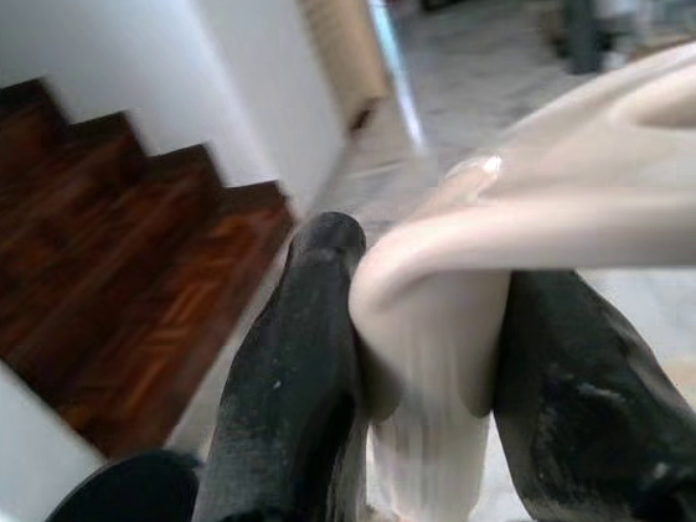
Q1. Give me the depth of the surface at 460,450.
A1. 8.3 centimeters.

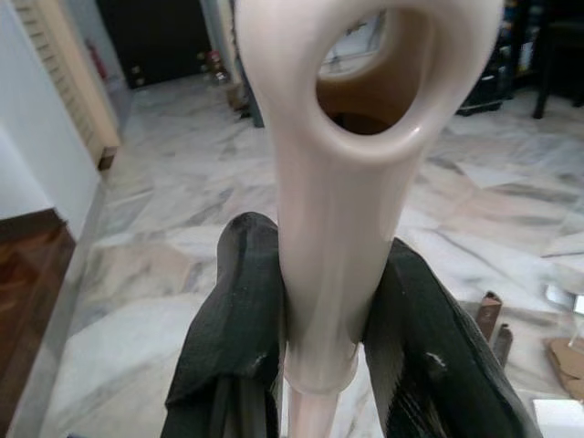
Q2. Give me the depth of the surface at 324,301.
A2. 7.2 centimeters.

